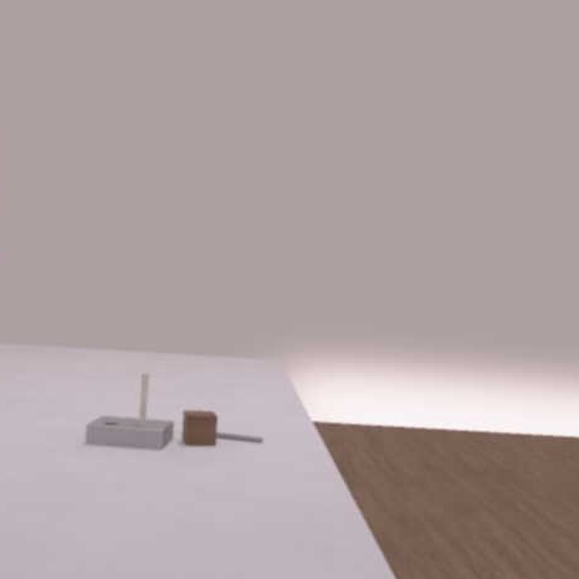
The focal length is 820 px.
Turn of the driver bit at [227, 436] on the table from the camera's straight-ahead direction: 76°
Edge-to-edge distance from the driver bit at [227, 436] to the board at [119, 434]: 37 mm
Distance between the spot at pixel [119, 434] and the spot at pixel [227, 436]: 122 mm
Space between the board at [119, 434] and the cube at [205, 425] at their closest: 9 mm
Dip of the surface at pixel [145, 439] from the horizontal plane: 90°
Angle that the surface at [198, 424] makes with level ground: 90°
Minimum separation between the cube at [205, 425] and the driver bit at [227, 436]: 14 mm
